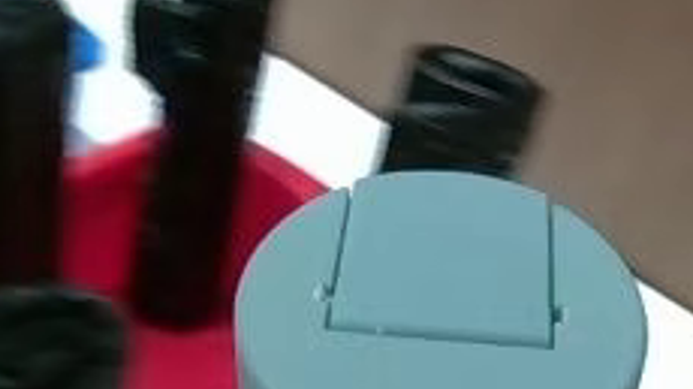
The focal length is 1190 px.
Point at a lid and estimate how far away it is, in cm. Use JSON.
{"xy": [438, 324], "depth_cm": 13.0}
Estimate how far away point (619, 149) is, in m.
0.574
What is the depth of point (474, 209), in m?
0.143
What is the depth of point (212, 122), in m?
0.428
